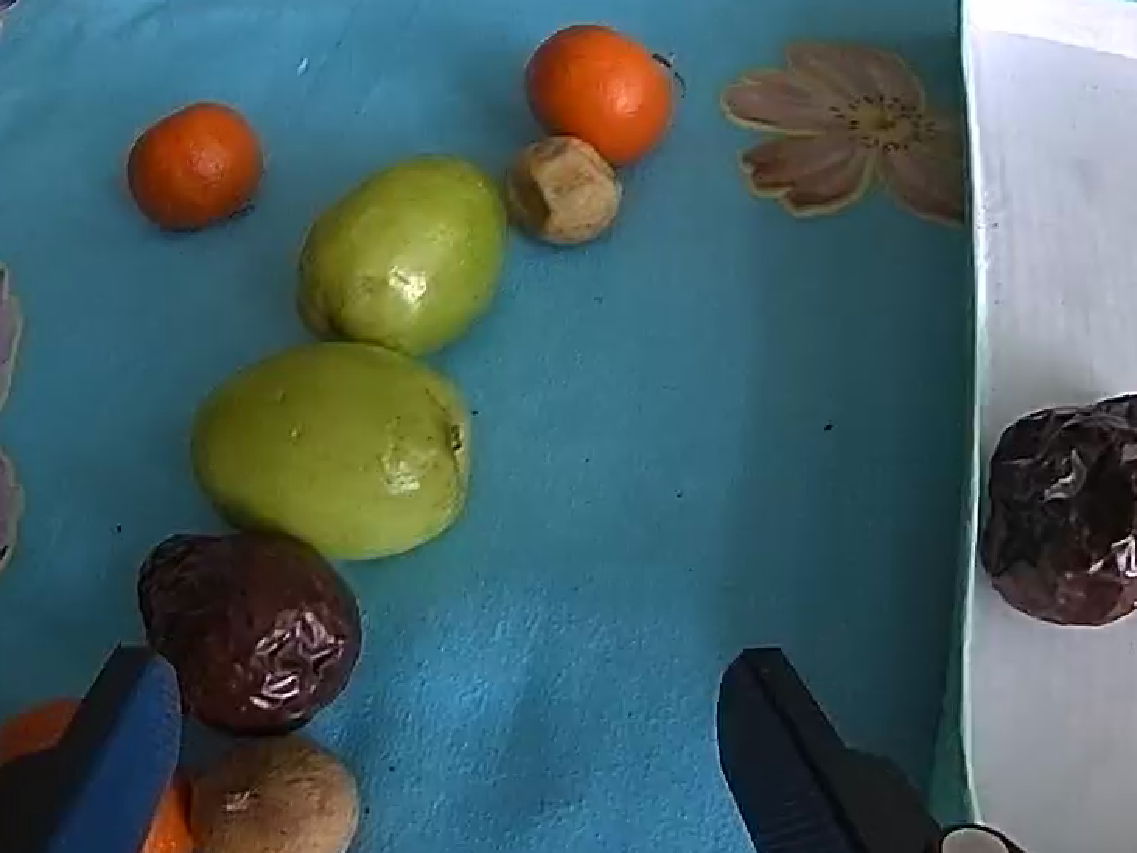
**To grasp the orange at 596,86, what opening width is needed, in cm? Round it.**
Somewhere near 3 cm.

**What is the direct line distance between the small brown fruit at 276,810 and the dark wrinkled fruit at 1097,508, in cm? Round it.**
That's roughly 13 cm.

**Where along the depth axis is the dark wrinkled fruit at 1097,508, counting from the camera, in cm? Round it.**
Roughly 12 cm.

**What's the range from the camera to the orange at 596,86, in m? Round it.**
It's 0.20 m away.

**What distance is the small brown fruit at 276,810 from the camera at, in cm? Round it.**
That's 13 cm.

